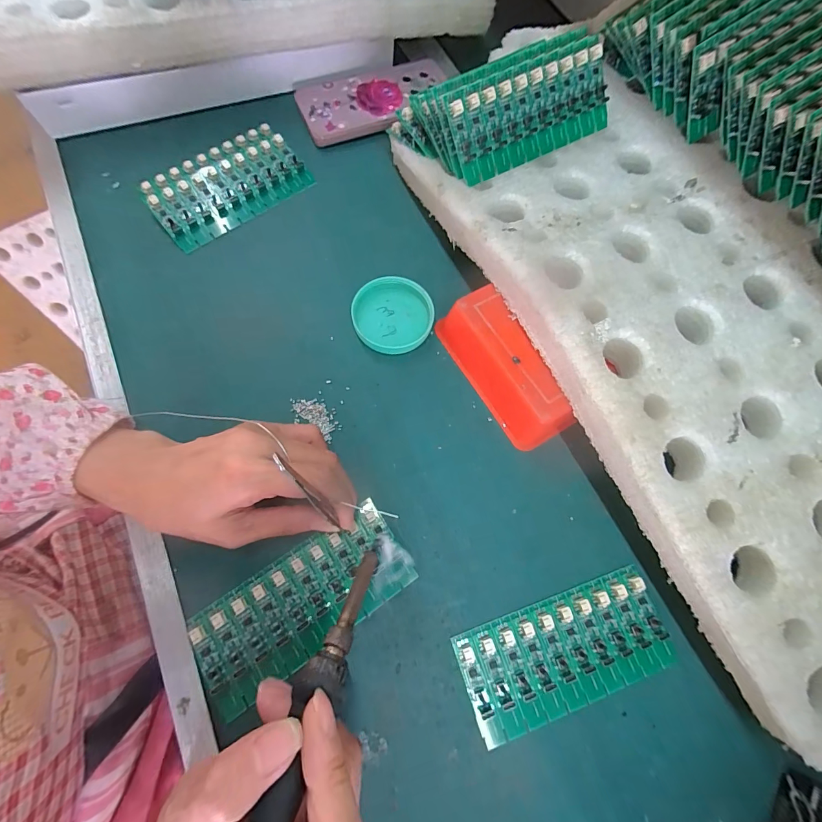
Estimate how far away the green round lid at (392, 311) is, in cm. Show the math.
Edge pixels: (350, 315), (435, 315)
Real size: about 7.0 cm
Size in pixels = 435 - 350 = 85 px
Focal length: about 370 px
Distance = focal length * real size / size in pixels = 370 * 7.0 / 85 = 30.5 cm
